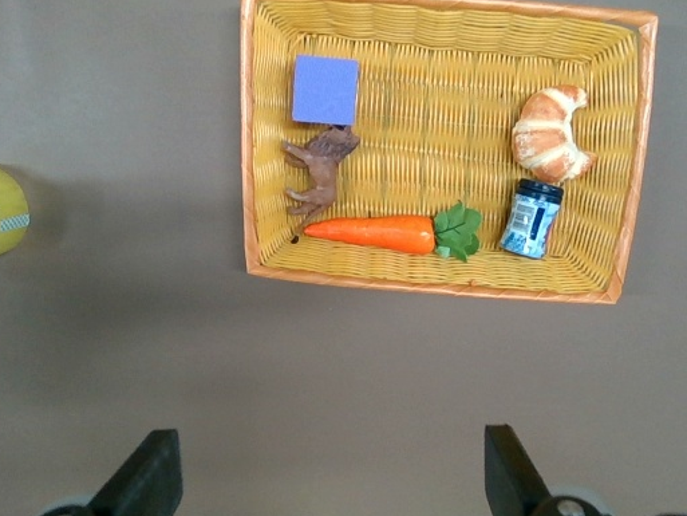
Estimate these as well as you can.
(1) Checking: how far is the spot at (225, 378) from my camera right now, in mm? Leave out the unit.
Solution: 636
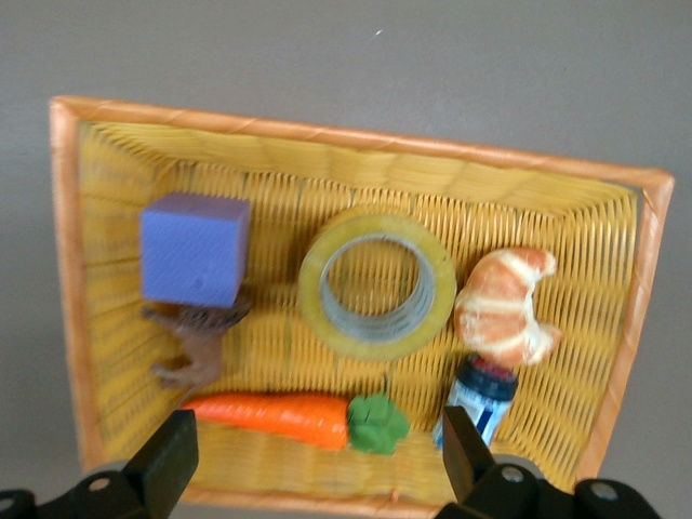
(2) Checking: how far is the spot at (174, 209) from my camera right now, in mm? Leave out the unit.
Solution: 268
